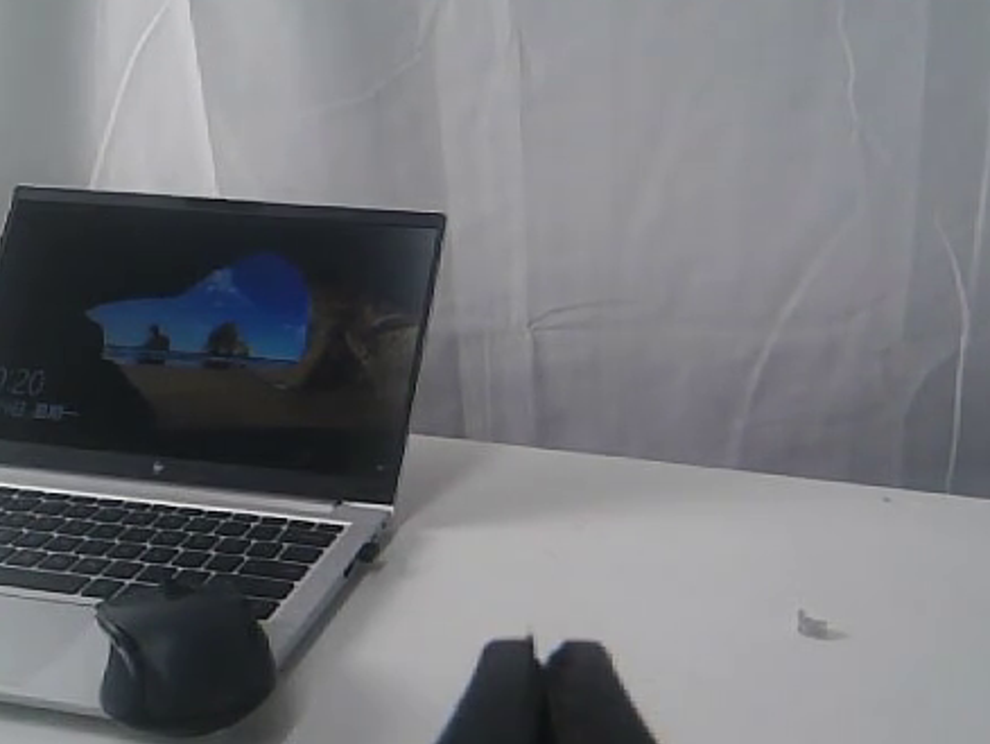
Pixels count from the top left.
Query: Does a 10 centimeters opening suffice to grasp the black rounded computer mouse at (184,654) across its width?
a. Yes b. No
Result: a
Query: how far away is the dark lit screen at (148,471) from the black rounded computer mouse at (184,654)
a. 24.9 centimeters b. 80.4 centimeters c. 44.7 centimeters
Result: a
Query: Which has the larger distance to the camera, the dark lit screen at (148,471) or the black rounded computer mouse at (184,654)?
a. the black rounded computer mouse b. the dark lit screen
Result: b
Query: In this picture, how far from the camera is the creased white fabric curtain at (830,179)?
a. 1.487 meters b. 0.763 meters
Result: b
